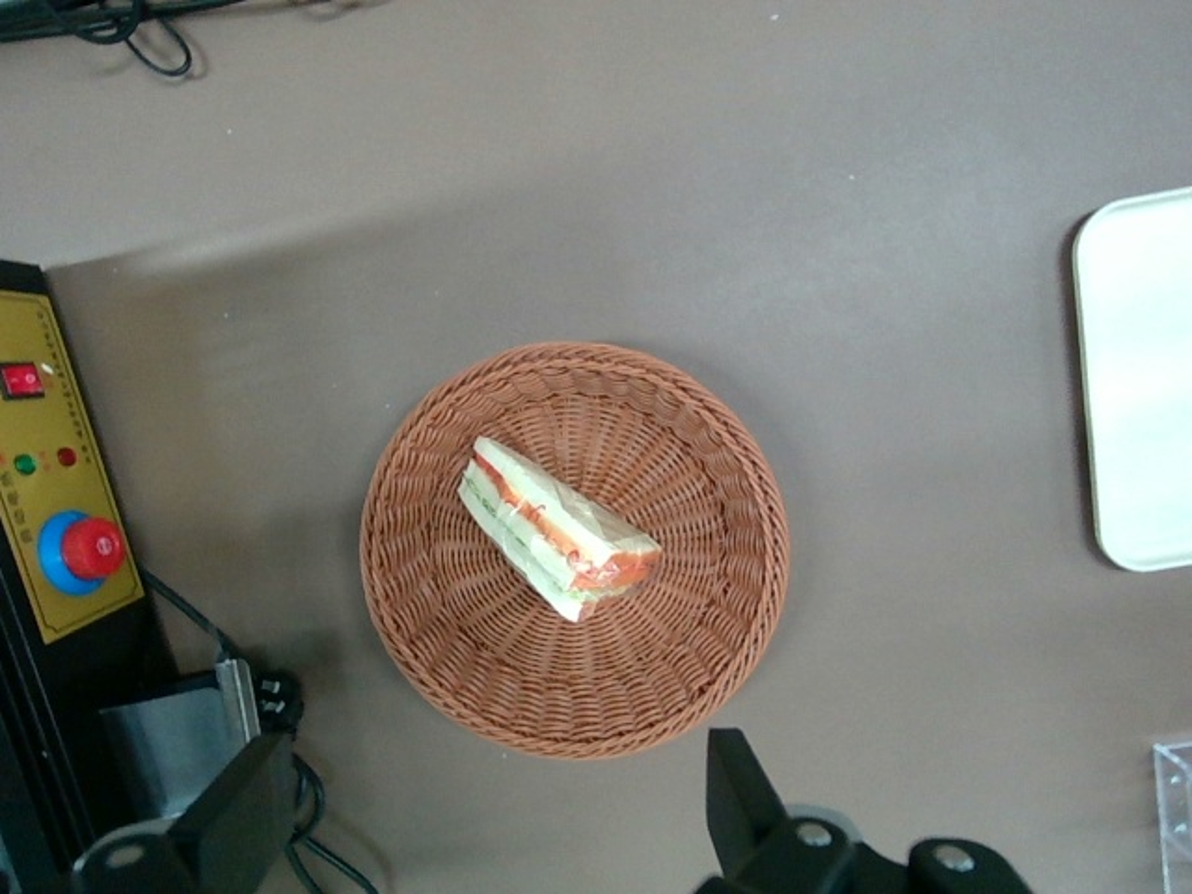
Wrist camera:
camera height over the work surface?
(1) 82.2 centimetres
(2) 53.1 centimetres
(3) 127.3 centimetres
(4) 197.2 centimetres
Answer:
2
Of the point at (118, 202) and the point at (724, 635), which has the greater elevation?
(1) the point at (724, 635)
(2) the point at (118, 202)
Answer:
1
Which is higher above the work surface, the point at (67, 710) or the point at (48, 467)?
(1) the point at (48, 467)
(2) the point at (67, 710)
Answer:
2
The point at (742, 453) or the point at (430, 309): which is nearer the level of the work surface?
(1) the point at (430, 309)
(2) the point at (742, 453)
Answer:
1
